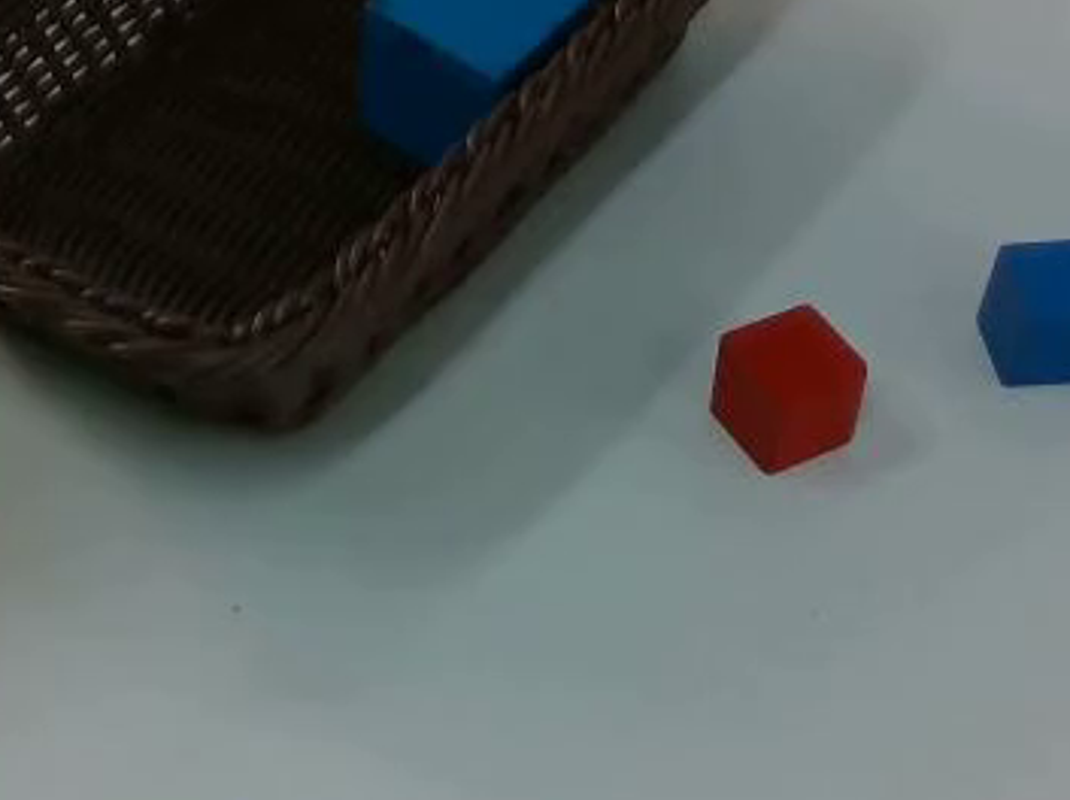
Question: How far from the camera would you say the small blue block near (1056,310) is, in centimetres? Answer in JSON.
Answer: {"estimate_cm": 49.8}

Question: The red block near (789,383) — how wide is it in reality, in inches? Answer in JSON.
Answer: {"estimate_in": 1.6}

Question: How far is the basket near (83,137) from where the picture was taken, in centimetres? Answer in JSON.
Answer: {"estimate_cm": 59.8}

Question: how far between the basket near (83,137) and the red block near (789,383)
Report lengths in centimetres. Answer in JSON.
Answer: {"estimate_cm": 24.2}

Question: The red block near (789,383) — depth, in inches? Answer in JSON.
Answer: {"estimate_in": 19.1}

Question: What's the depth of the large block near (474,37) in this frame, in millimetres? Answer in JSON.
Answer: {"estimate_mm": 534}

